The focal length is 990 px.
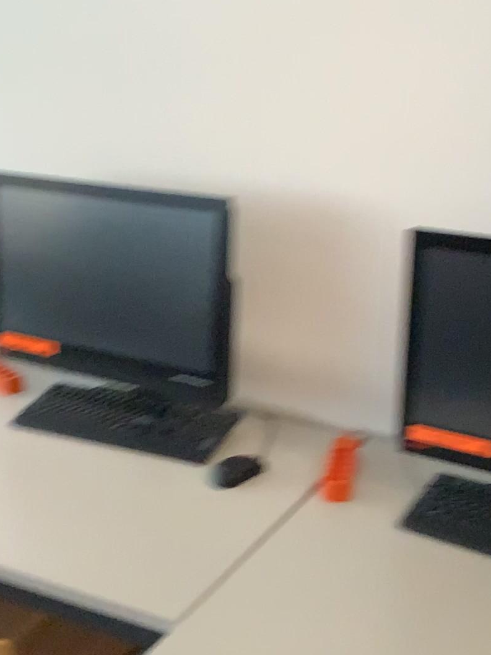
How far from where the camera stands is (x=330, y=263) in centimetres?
193

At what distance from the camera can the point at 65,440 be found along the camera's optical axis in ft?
6.19

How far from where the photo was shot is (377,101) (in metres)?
1.78

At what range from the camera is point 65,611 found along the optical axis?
1.77m

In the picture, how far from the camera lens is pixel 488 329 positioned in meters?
1.57

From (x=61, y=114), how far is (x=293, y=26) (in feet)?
1.98

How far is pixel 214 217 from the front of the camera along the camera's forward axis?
71.2 inches

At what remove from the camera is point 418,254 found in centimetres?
180

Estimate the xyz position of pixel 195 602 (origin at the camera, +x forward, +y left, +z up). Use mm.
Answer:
(1413, 71, -396)

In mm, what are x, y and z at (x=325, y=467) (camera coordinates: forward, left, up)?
(1775, -145, -254)

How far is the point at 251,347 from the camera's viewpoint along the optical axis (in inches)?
80.3

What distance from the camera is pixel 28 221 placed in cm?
203

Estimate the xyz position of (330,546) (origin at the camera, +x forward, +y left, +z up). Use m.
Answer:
(1.53, -0.13, -0.34)
